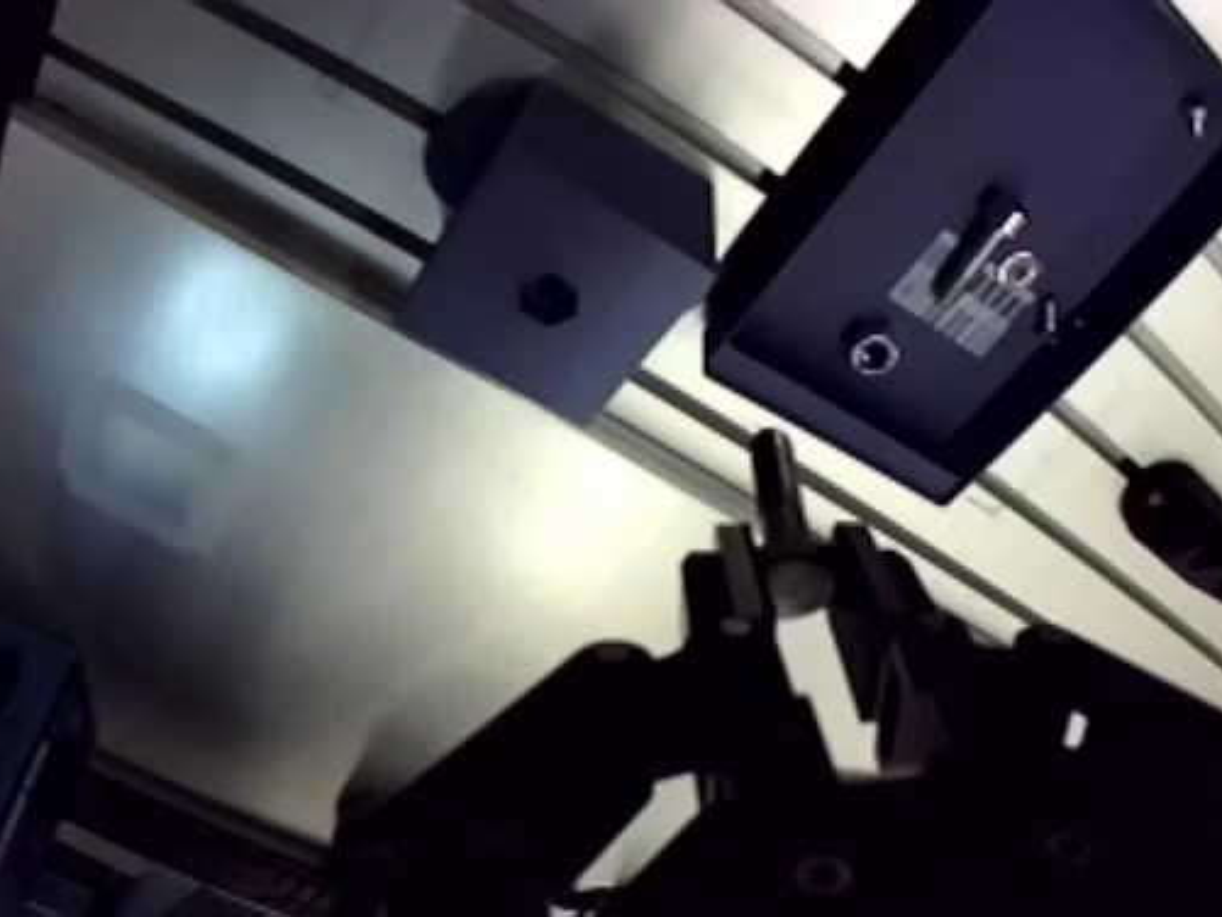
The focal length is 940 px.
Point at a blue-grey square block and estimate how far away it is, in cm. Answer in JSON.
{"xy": [611, 206], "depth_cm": 26.6}
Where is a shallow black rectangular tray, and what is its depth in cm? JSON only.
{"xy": [1108, 125], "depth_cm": 28.9}
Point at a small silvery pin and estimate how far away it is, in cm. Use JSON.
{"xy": [998, 240], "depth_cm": 31.3}
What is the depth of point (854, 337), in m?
0.35
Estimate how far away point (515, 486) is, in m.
0.41
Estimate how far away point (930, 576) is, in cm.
45.4
